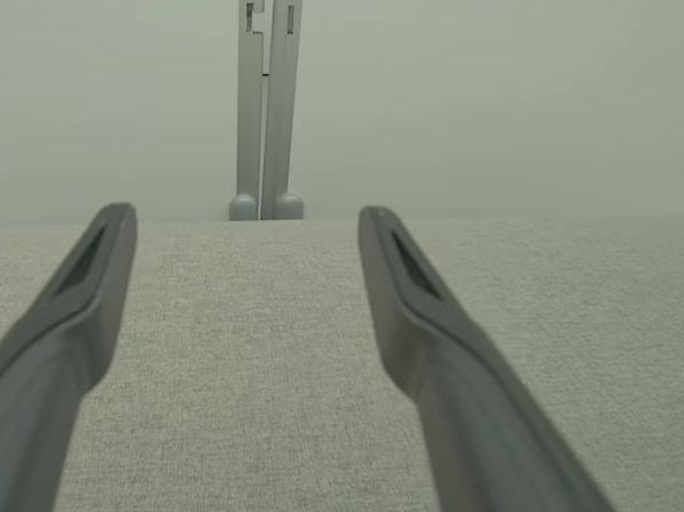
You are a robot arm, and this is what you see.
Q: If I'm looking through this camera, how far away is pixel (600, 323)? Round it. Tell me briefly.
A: Along the camera's viewing axis, pixel (600, 323) is 0.38 meters out.
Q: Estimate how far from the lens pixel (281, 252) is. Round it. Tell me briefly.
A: The depth of pixel (281, 252) is 0.42 meters.
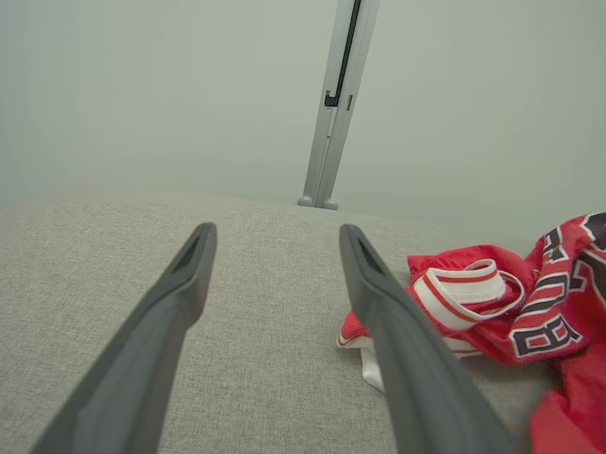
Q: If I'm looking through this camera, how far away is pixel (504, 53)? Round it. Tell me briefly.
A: Along the camera's viewing axis, pixel (504, 53) is 0.68 meters out.
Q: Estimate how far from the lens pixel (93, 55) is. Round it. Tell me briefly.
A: The depth of pixel (93, 55) is 0.59 meters.
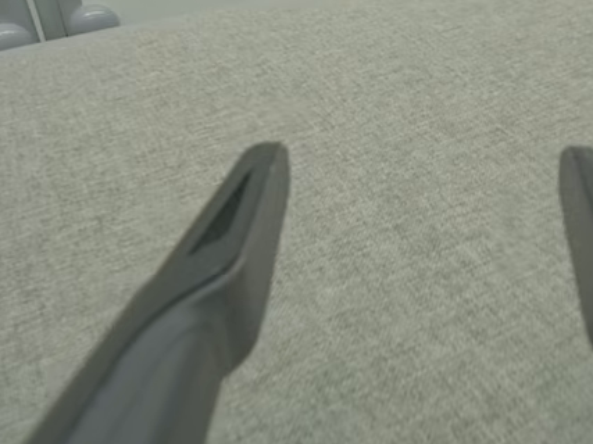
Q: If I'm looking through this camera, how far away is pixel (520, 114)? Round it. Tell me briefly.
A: Along the camera's viewing axis, pixel (520, 114) is 0.20 meters out.
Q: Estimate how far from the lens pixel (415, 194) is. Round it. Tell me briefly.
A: The depth of pixel (415, 194) is 0.18 meters.
